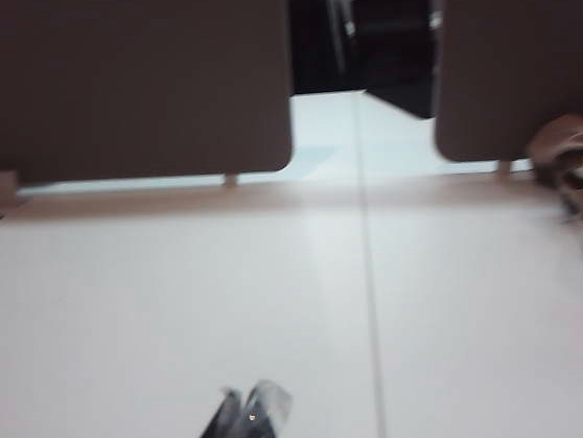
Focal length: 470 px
Of the spot at (225, 404) and the spot at (427, 324), the camera is closer to the spot at (225, 404).
In the real scene, the spot at (507, 417) and the spot at (419, 152) are separated by 0.570 m, point to point.
The vector from the spot at (225, 404) to the spot at (363, 52) has a length of 2.808 m.
Taking depth into account, the spot at (224, 382) and the spot at (438, 368) are 0.156 m apart.
When the spot at (507, 417) and the spot at (224, 382) are compared by camera distance, the farther is the spot at (224, 382).
